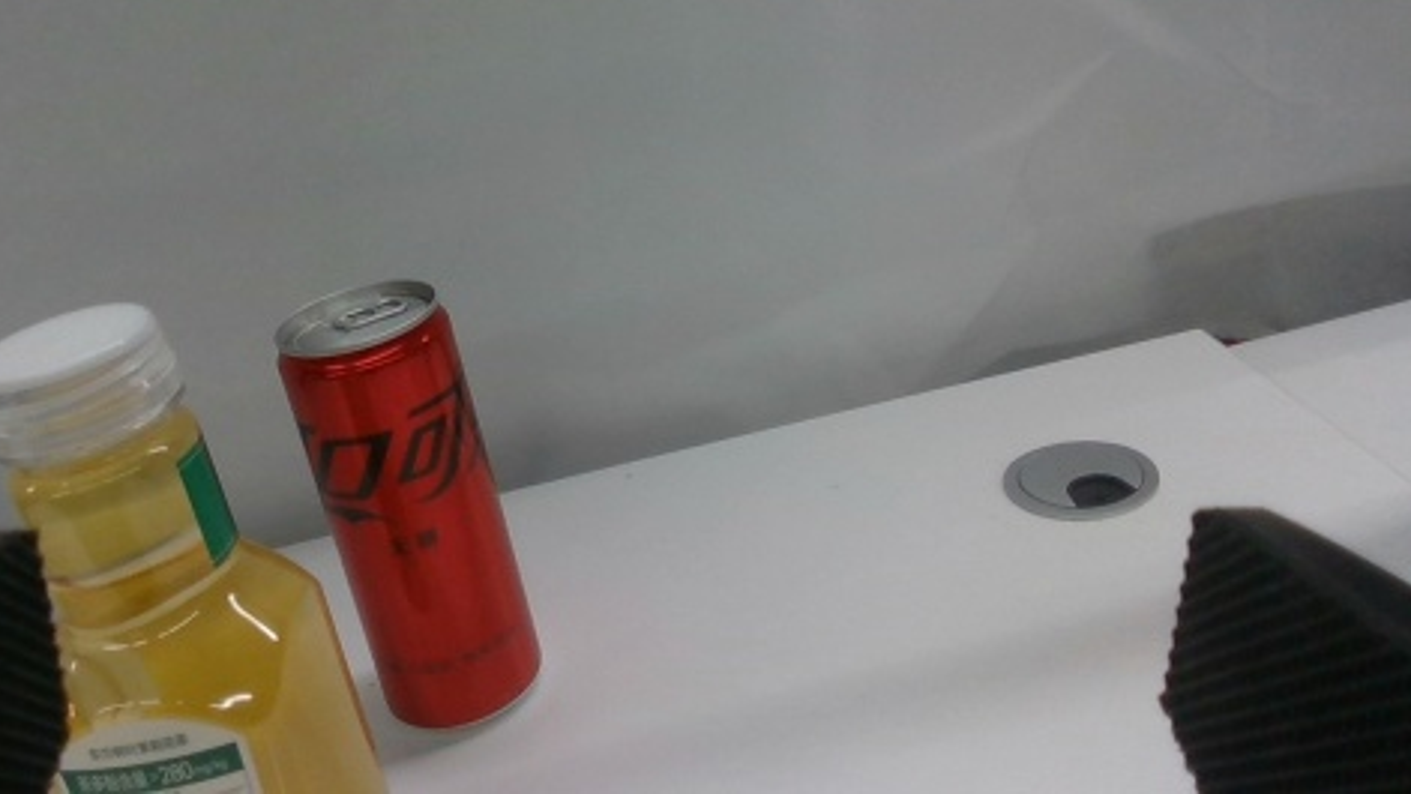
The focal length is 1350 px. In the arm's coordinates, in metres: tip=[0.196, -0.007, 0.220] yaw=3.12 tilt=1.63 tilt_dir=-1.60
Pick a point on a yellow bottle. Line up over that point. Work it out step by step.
Yellow bottle: pixel (205, 672)
Where the gripper would land: below the picture
Gap right in the picture ≈ -0.103 m
Gap up in the picture ≈ 0.145 m
Picture right, in the arm's axes = (cos(yaw), sin(yaw)) = (cos(3.12), sin(3.12)) = (-1.000, 0.022)
Picture up, in the arm's axes = (-sin(yaw), cos(yaw)) = (-0.022, -1.000)
Move = gap right * picture right + gap up * picture up = -0.103 * (-1.000, 0.022) + 0.145 * (-0.022, -1.000) = (0.100, -0.147) m
Goal = tip + move = (0.196, -0.007) + (0.100, -0.147) = (0.296, -0.154) m
Length of the move = sqrt(0.100^2 + (-0.147)^2) = 0.178 m
Lined up before the move (within 0.02 m)? 0.178 >= 0.02, so no
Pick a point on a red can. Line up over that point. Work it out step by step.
Red can: pixel (372, 361)
Where the gripper would land: below the picture
Gap right in the picture ≈ -0.084 m
Gap up in the picture ≈ 0.283 m
Picture right, in the arm's axes = (cos(yaw), sin(yaw)) = (cos(3.12), sin(3.12)) = (-1.000, 0.022)
Picture up, in the arm's axes = (-sin(yaw), cos(yaw)) = (-0.022, -1.000)
Move = gap right * picture right + gap up * picture up = -0.084 * (-1.000, 0.022) + 0.283 * (-0.022, -1.000) = (0.078, -0.285) m
Goal = tip + move = (0.196, -0.007) + (0.078, -0.285) = (0.274, -0.292) m
Length of the move = sqrt(0.078^2 + (-0.285)^2) = 0.295 m
Lined up before the move (within 0.02 m)? 0.295 >= 0.02, so no
